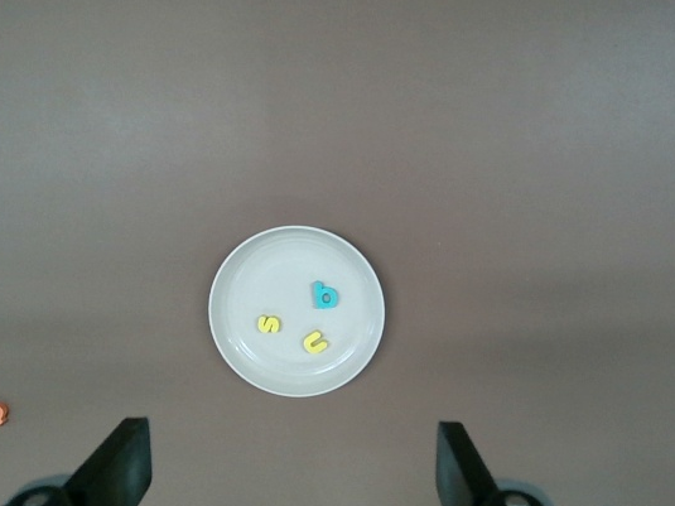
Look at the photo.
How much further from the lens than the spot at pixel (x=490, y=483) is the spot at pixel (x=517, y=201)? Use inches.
roughly 16.9 inches
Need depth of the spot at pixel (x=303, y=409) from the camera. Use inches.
roughly 23.2 inches
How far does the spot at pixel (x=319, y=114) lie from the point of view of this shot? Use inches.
roughly 21.2 inches
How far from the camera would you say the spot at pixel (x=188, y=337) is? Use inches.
roughly 22.9 inches
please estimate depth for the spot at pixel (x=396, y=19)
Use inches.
roughly 20.5 inches
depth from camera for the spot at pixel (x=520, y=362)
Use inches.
roughly 22.5 inches
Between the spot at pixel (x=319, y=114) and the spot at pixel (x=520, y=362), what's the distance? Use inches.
roughly 14.5 inches
